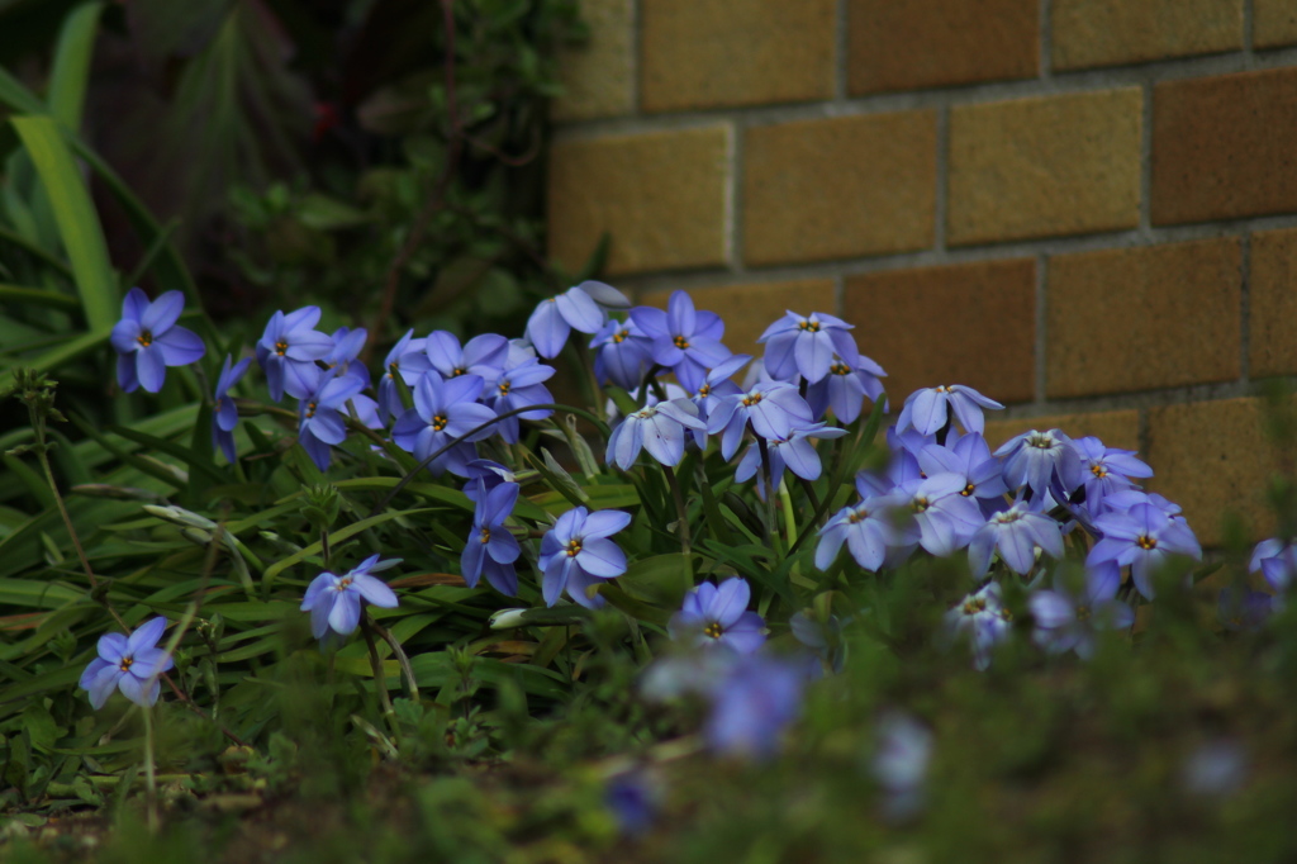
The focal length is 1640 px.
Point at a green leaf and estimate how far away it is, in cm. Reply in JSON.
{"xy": [72, 218], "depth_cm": 93.6}
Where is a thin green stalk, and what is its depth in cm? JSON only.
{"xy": [150, 772], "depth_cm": 58.4}
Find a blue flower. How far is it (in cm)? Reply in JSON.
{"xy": [492, 540], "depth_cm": 67.0}
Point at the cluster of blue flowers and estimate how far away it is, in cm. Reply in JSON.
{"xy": [687, 418], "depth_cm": 66.7}
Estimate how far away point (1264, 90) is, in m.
0.880
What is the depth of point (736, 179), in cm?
102.7
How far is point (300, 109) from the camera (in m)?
1.167
